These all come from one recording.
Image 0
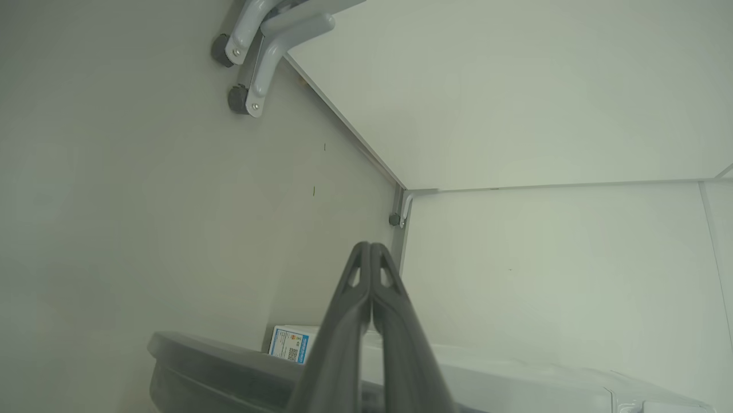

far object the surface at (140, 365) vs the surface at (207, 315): surface at (207, 315)
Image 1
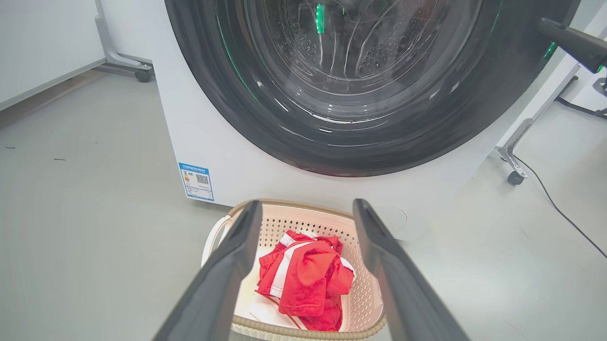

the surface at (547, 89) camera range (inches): 33.8
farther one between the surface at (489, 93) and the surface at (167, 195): surface at (167, 195)
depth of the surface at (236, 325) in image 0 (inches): 22.0
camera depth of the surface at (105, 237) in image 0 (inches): 15.1
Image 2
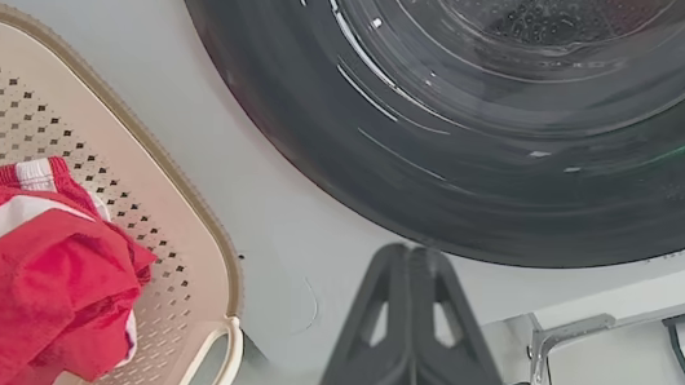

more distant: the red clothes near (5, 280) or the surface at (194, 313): surface at (194, 313)
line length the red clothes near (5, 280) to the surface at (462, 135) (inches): 12.0
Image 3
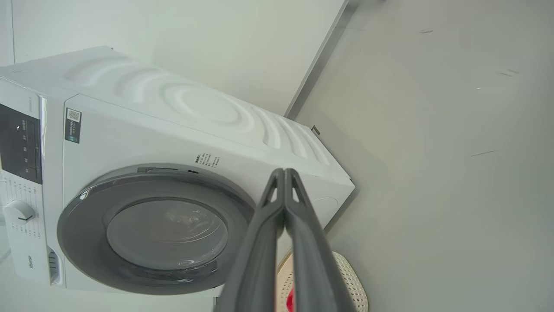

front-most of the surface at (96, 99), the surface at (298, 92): surface at (96, 99)
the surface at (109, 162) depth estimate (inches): 17.3
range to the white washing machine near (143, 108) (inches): 18.4
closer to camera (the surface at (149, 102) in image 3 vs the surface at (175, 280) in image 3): surface at (149, 102) in image 3
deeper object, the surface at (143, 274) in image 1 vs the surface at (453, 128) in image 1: surface at (143, 274) in image 1
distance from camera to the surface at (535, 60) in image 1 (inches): 10.8
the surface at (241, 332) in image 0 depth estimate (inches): 22.4
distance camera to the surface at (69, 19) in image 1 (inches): 27.9
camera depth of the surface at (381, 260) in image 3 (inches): 20.6
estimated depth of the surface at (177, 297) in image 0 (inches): 18.4
